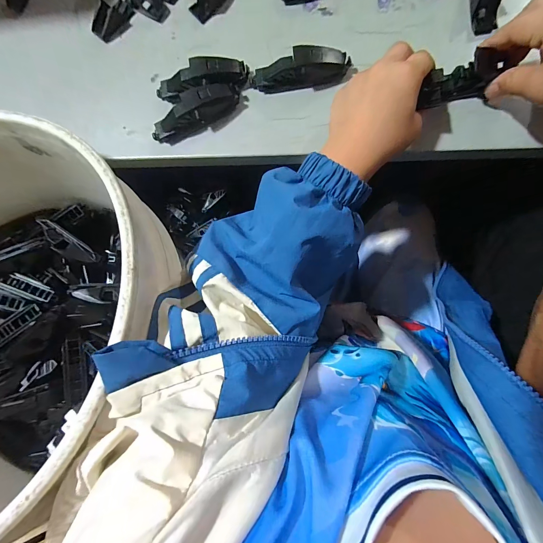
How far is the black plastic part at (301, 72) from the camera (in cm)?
23.7
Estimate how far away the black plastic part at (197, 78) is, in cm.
24.5
